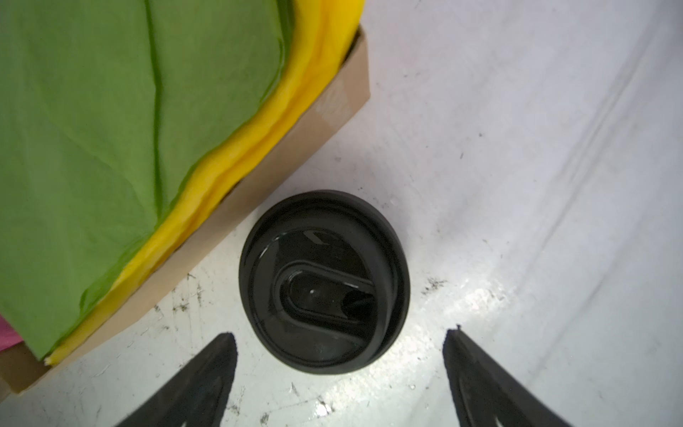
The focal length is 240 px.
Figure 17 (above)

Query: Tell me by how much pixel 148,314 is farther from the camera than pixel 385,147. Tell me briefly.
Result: Just about 3.6 centimetres.
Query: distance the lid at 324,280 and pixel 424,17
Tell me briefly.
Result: Looks like 12.8 centimetres.
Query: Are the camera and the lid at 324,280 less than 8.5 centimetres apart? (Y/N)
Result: N
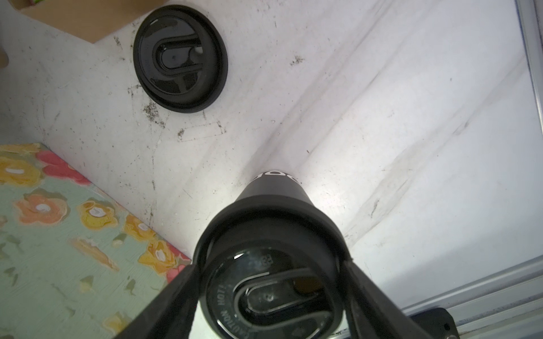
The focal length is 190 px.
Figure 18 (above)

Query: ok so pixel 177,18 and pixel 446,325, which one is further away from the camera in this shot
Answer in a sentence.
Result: Pixel 446,325 is the more distant one.
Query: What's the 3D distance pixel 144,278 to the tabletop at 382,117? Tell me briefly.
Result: ~27.3 centimetres
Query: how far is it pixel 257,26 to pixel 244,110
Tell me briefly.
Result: approx 7.3 centimetres
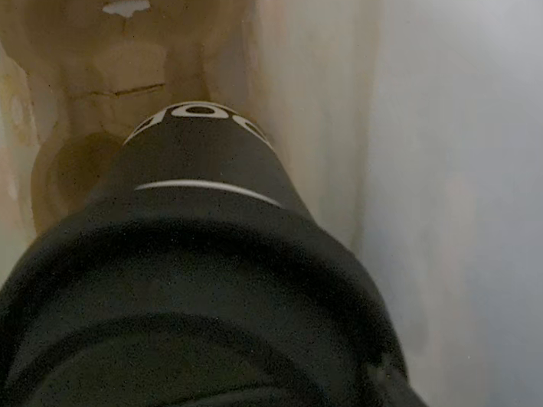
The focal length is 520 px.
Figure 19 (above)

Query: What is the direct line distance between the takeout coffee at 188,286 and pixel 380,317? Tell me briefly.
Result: About 3.5 centimetres apart.
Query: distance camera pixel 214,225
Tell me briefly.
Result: Maybe 8.7 centimetres.
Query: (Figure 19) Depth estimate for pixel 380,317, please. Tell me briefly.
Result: About 9.9 centimetres.
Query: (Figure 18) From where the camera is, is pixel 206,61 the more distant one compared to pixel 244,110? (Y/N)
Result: N
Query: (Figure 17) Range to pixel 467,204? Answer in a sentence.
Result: Its depth is about 12.3 centimetres.
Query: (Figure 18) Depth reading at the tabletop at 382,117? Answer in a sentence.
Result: I'd say 19.3 centimetres.
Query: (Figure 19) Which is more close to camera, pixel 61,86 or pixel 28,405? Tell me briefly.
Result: Pixel 28,405.
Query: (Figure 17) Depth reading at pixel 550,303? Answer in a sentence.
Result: Pixel 550,303 sits about 12.3 centimetres away.
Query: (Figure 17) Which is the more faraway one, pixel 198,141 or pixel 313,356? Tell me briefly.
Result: pixel 313,356
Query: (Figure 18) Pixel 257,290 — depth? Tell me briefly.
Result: Around 8.8 centimetres.
